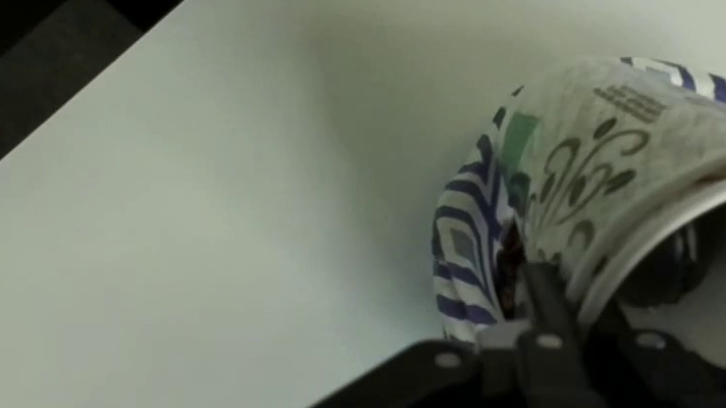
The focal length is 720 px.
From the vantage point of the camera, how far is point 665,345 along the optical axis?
0.403 ft

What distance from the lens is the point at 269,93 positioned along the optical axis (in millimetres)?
367

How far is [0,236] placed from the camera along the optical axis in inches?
14.01

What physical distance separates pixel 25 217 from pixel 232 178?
99 millimetres

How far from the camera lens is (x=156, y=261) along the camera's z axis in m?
0.34

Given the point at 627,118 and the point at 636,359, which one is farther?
the point at 627,118

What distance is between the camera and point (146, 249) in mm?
347

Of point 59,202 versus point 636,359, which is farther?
point 59,202

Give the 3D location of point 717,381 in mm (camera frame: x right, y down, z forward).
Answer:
(60, 30, 116)

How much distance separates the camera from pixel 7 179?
36.5 centimetres

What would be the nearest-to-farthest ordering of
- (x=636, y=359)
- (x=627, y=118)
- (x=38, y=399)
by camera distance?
1. (x=636, y=359)
2. (x=627, y=118)
3. (x=38, y=399)

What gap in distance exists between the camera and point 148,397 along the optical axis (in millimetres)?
325

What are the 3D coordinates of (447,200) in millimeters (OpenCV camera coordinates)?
(29, -1, 241)

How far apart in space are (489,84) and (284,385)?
0.573ft

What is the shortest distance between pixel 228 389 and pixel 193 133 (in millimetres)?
126

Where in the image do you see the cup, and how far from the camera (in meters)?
[625, 130], 0.172 meters

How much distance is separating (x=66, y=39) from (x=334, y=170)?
1.01 meters

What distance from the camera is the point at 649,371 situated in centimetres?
11.4
